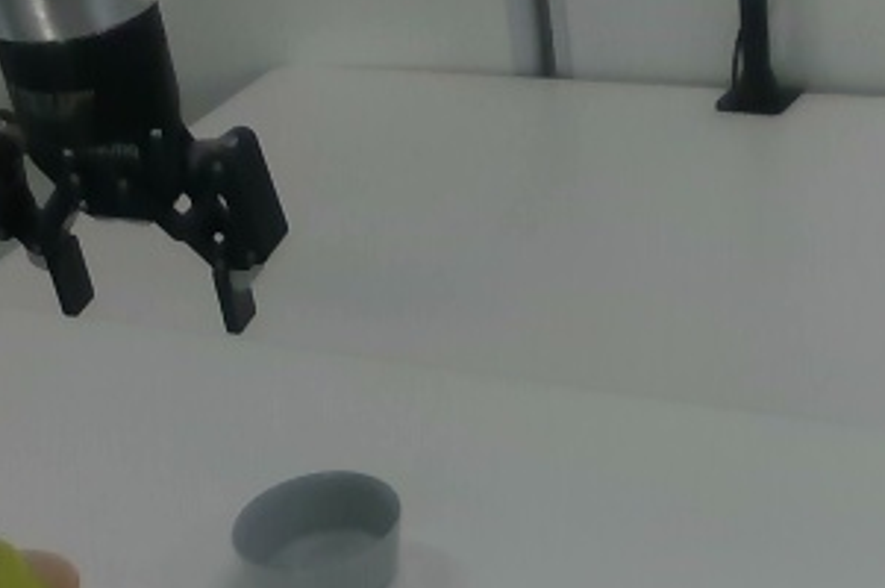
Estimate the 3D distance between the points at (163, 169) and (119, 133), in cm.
3.2
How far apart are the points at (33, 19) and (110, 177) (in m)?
0.094
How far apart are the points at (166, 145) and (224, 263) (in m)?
0.063
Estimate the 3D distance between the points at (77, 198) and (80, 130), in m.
0.058
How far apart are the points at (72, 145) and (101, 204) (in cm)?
5.5
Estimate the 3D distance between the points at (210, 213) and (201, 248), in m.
0.018
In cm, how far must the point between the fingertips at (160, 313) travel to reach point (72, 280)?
4.7
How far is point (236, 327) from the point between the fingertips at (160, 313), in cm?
5.0
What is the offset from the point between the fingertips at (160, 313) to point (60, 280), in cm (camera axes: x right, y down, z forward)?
-4.9, -1.5, -0.8
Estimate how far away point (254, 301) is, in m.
0.879
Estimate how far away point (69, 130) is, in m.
0.795
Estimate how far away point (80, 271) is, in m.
0.908
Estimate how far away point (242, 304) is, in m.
0.871
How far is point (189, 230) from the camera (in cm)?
83.8
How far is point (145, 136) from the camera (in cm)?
81.7
